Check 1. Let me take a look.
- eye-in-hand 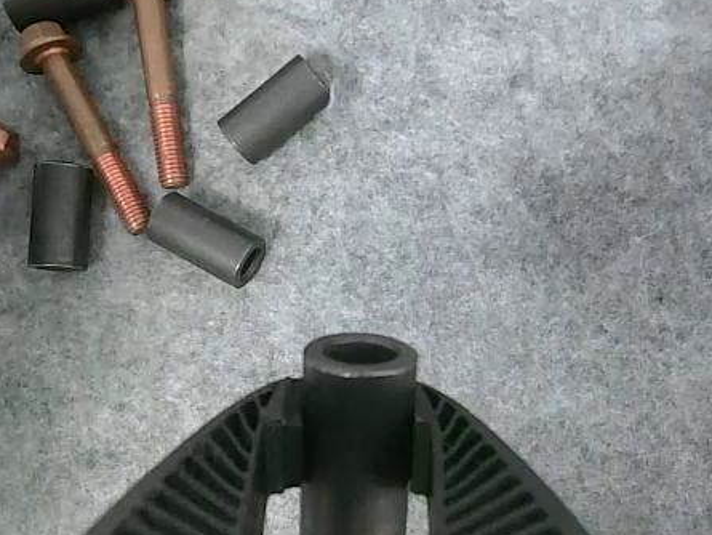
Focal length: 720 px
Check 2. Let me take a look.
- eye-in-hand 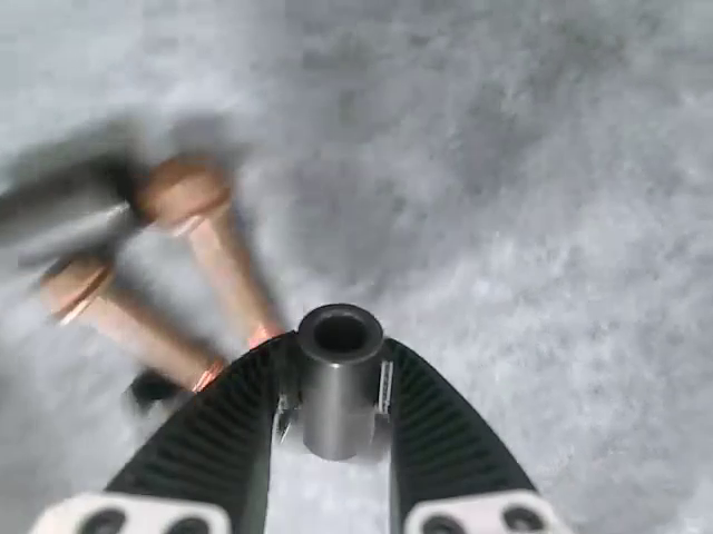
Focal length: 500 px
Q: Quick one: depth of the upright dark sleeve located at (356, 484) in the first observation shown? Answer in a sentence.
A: I'd say 122 mm.
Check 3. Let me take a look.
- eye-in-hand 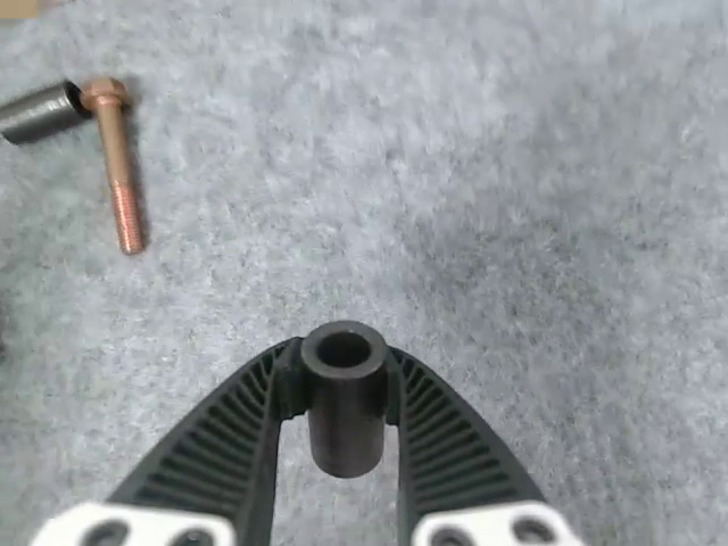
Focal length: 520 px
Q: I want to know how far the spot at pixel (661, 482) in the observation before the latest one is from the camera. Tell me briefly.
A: Roughly 198 mm from the viewpoint.
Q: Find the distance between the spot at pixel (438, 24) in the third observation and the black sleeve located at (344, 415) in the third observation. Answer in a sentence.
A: I get 175 mm.
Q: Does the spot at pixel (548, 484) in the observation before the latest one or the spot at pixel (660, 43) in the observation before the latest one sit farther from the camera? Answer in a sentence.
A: The more distant is the spot at pixel (548, 484) in the observation before the latest one.
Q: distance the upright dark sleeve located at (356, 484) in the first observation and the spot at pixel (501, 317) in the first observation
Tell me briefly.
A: Roughly 114 mm.
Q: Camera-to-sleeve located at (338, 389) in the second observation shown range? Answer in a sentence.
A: The depth is 114 mm.
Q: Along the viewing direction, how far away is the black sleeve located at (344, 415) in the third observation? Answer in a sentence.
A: The black sleeve located at (344, 415) in the third observation sits about 119 mm away.
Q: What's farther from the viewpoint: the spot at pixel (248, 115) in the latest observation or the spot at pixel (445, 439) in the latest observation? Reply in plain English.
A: Looks like the spot at pixel (248, 115) in the latest observation.
